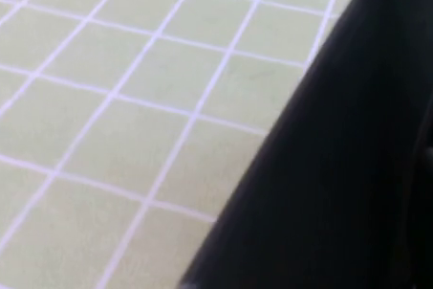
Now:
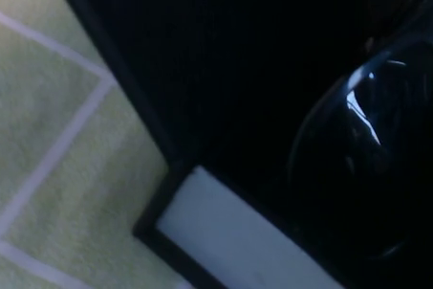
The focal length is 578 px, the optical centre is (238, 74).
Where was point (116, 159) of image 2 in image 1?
out of view
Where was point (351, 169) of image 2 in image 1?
out of view
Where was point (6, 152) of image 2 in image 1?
out of view
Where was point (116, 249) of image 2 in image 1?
out of view
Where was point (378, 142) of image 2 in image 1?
out of view
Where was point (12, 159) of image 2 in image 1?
out of view
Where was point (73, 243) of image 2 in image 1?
out of view
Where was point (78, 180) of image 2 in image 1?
out of view
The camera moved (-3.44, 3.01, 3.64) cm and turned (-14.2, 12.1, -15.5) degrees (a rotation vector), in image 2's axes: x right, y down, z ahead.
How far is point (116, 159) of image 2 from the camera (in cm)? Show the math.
Same point in image 1: out of view, so can't triangulate
Estimated depth ≈ 13.3 cm
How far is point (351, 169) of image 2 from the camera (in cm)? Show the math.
Same point in image 1: out of view, so can't triangulate
Estimated depth ≈ 11.2 cm
